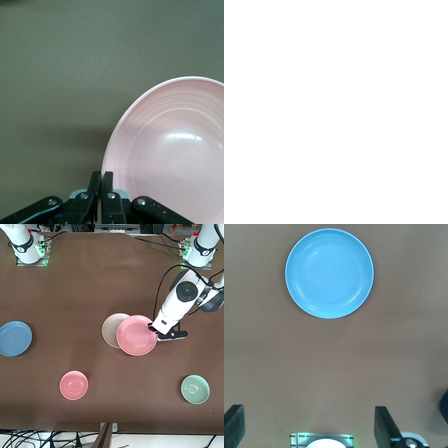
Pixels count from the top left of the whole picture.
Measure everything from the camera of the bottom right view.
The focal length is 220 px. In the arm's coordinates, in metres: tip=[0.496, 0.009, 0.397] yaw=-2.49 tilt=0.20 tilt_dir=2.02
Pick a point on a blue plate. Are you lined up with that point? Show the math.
Blue plate: pixel (330, 273)
Where the gripper would land: (326, 304)
Gap right in the image ≈ 0.009 m
Gap up in the image ≈ 0.075 m
Image right, in the arm's axes = (cos(yaw), sin(yaw)) = (cos(-2.49), sin(-2.49)) = (-0.795, -0.606)
Image up, in the arm's axes = (-sin(yaw), cos(yaw)) = (0.606, -0.795)
Move = gap right × image right + gap up × image up = 0.009 × (-0.795, -0.606) + 0.075 × (0.606, -0.795) = (0.038, -0.065) m
Target = tip + move = (0.496, 0.009) + (0.038, -0.065) = (0.534, -0.056) m
Distance to move = √(0.038² + (-0.065)²) = 0.075 m
Lined up (within 0.02 m)? 0.075 ≥ 0.02, so no
